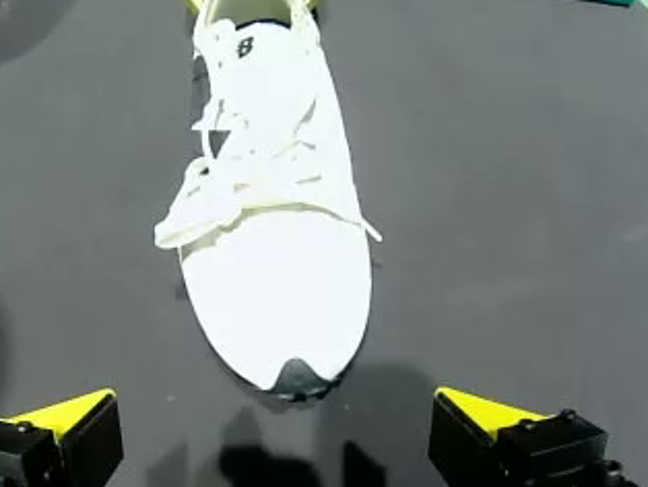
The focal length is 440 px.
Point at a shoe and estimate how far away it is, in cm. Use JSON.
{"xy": [263, 225], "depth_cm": 20.8}
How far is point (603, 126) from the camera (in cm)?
30.6
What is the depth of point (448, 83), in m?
0.333
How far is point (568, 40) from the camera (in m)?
0.363
